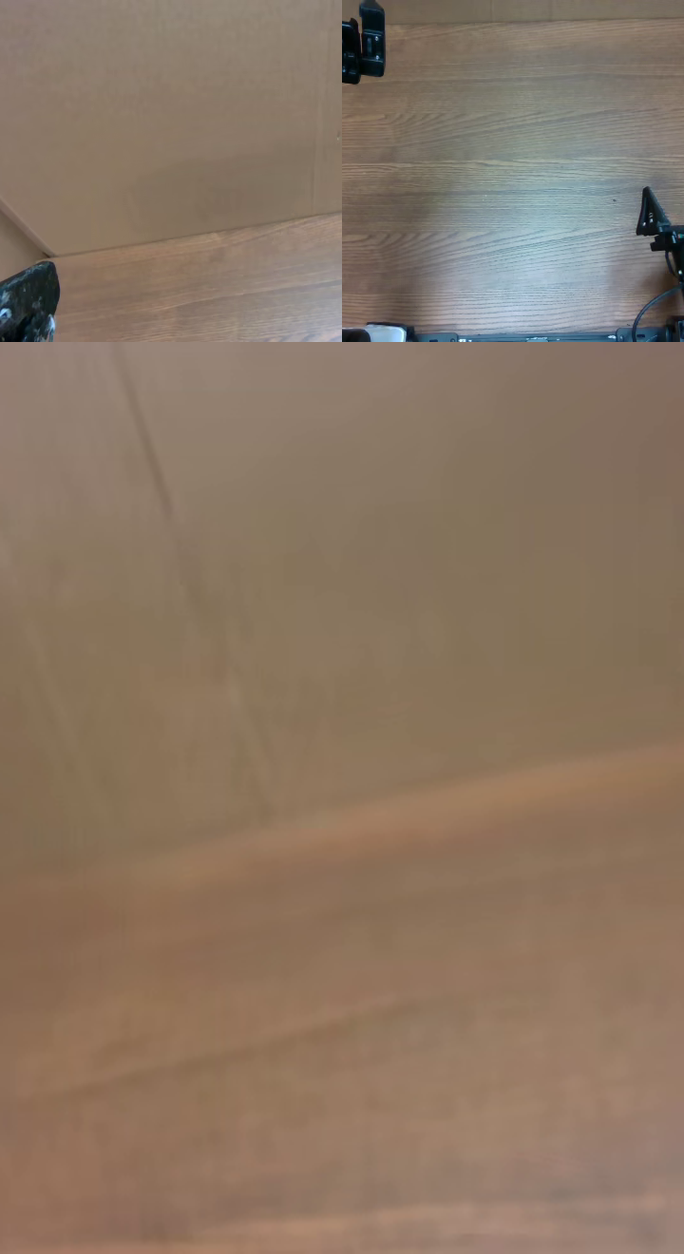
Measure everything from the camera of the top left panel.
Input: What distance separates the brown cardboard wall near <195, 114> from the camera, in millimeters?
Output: 538 millimeters
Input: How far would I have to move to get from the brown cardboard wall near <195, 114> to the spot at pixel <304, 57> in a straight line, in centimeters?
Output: 19.9 centimeters
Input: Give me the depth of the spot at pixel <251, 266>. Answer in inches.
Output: 26.0 inches
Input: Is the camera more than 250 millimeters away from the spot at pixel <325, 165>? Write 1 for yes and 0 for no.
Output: 1
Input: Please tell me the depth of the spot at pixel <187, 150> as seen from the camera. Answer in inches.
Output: 23.4 inches
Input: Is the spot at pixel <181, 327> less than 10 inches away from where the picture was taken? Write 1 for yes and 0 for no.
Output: 0
